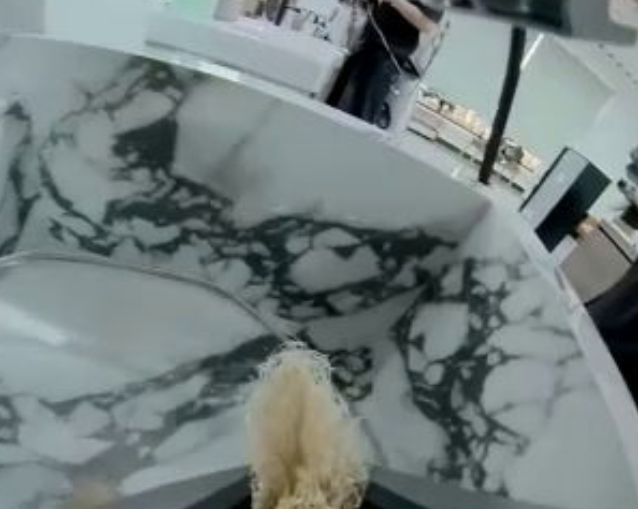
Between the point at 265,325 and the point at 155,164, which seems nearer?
the point at 155,164

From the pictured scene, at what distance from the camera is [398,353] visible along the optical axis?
23.1cm

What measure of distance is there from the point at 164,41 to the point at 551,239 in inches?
124.79

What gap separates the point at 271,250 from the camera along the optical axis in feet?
0.763

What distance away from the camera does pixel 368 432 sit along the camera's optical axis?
208 millimetres

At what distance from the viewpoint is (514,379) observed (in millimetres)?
120

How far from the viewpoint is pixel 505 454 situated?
0.342 feet

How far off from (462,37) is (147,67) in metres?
4.426

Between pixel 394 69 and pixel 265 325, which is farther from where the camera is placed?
pixel 394 69

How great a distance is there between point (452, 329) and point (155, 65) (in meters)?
0.229

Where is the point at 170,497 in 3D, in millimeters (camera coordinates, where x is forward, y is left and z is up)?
(67, 40, -64)

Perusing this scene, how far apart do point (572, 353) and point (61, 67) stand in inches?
12.13

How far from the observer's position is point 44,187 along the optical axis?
21.6 centimetres

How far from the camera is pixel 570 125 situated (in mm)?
3536

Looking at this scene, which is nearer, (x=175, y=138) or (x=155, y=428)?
(x=155, y=428)

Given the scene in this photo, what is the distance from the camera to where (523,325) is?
12.9 centimetres

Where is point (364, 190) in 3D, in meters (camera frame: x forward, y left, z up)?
(0.199, -0.027, 0.040)
